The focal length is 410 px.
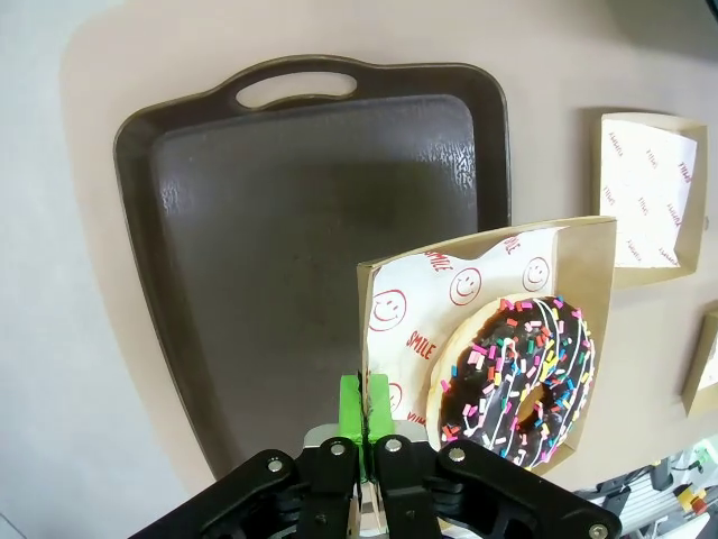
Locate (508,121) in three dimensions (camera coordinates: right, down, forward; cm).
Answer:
(11.4, -11.6, 27.9)

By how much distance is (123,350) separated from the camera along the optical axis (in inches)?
13.34

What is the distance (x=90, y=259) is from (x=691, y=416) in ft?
2.40

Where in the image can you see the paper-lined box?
(404, 304)

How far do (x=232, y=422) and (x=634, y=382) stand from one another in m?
0.43

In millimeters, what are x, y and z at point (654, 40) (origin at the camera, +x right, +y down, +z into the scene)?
(266, -210, 249)

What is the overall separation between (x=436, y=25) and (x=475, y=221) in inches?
6.03

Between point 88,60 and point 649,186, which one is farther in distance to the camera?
point 649,186

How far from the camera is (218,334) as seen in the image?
332 millimetres

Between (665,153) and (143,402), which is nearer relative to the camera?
(665,153)

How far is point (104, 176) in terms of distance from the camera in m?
0.29

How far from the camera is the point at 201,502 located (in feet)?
0.27

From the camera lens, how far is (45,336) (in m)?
0.35

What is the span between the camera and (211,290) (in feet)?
1.05

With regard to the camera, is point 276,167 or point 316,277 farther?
point 316,277

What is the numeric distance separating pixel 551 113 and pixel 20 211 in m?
0.49

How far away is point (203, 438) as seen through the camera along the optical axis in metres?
0.36

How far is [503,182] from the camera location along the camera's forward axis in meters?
0.27
